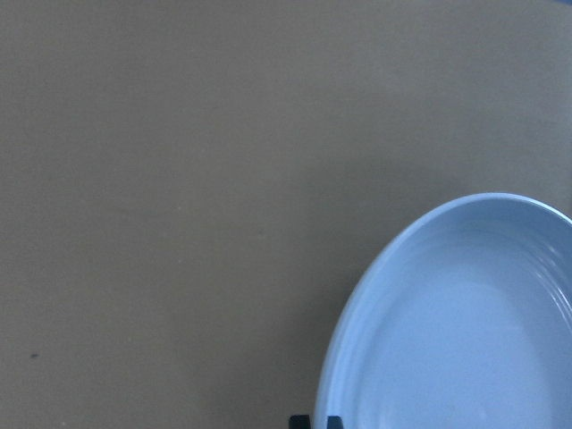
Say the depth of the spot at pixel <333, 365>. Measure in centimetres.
Depth: 16.7 cm.
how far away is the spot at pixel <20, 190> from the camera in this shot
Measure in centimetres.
Its depth is about 18.4 cm.
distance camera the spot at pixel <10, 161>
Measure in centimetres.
18.3 cm.
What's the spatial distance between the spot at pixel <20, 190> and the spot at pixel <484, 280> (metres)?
Straight line: 0.219 m.
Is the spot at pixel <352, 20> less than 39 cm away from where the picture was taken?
Yes
